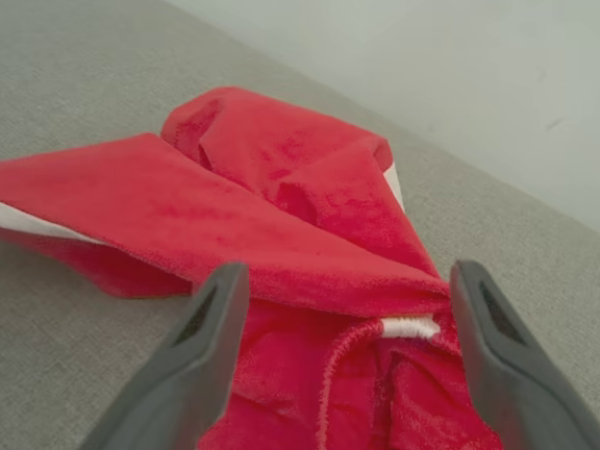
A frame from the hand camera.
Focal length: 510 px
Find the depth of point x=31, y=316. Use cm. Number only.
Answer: 22.6
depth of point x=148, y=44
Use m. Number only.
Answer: 0.405
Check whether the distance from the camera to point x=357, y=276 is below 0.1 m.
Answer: Nope
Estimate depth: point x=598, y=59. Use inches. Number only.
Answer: 16.4
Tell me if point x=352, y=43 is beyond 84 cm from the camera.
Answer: Nope
